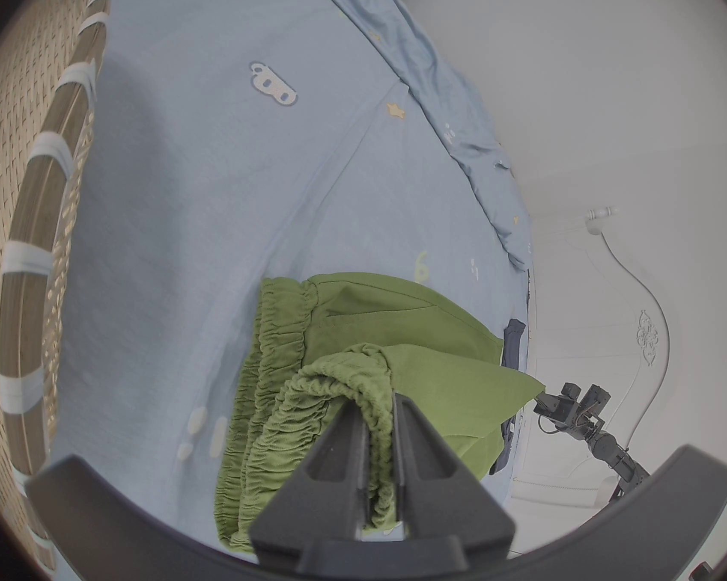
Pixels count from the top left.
Which sits further from the lens, the point at (445,250) or the point at (271,102)?
Answer: The point at (445,250).
Between the point at (453,203) and the point at (519,178), which is further from where the shot was taken?
Answer: The point at (519,178).
Please give distance of the point at (519,178) from the point at (271,102). (in mm)
Answer: 1804 millimeters.
How far is the point at (275,190) from where the picture was taken, in mm?
Answer: 137 millimeters.
Estimate the distance from the camera to the point at (516,134). (in mm)
Answer: 1020 millimeters.
At what distance from the camera does the point at (261,420) appear, in mm?
Answer: 106 millimeters.
